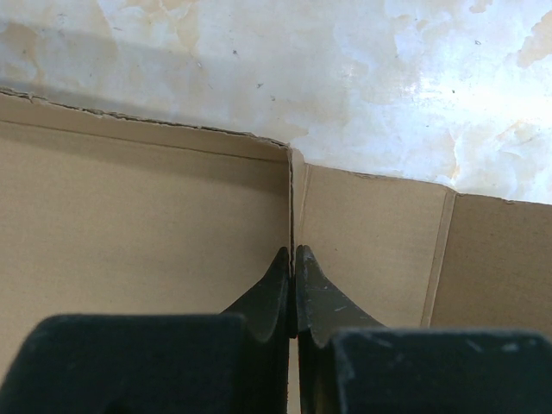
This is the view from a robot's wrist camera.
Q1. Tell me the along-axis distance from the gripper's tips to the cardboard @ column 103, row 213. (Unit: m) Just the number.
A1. 0.028

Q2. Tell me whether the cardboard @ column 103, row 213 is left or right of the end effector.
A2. left

